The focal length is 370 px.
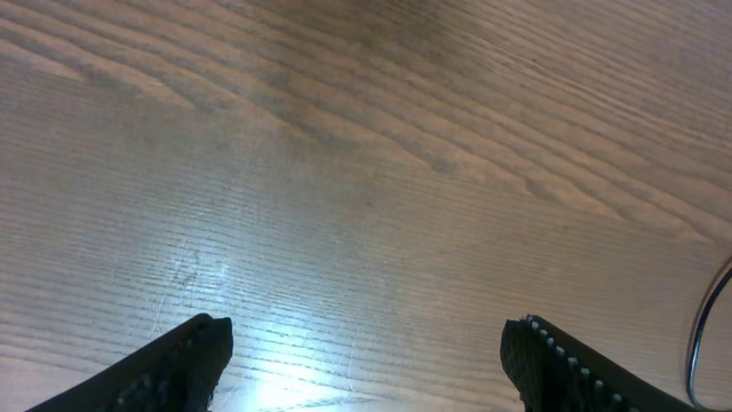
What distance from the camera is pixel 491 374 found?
0.305 meters

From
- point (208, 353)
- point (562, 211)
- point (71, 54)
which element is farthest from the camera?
point (562, 211)

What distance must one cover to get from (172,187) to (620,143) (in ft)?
1.107

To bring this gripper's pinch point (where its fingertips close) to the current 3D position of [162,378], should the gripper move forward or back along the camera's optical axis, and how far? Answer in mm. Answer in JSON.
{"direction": "back", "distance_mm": 23}

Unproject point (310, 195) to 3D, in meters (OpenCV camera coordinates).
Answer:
(-0.039, -0.008, 0.252)

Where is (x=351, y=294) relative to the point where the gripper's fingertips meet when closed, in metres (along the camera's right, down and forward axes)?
(-0.011, 0.030, 0.173)

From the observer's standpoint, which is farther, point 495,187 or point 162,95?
point 495,187

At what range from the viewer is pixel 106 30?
21.3cm

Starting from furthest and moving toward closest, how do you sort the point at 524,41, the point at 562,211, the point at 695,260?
the point at 695,260
the point at 562,211
the point at 524,41

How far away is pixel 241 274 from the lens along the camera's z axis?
0.249 metres

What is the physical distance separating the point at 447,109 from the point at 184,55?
0.174 m

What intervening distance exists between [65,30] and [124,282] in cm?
15.1

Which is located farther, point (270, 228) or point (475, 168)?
point (475, 168)

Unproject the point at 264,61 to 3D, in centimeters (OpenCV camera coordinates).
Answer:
(-6.6, -9.2, 23.3)

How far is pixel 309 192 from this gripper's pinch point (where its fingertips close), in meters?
0.167

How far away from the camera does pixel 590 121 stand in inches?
11.44

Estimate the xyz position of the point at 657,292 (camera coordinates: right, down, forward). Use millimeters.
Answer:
(259, 77, 331)

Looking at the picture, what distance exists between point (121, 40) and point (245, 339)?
20.2 centimetres

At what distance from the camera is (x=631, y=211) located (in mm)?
312

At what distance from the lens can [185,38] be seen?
222mm

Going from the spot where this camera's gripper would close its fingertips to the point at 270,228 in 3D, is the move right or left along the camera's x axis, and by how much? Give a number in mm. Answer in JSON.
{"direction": "left", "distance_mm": 65}

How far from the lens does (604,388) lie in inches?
2.47

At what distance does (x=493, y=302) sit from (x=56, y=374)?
0.305 metres

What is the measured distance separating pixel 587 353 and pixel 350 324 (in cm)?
21.5

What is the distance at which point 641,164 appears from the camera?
12.09 inches

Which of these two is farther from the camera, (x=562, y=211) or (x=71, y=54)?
(x=562, y=211)

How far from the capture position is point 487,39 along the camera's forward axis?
0.263 meters
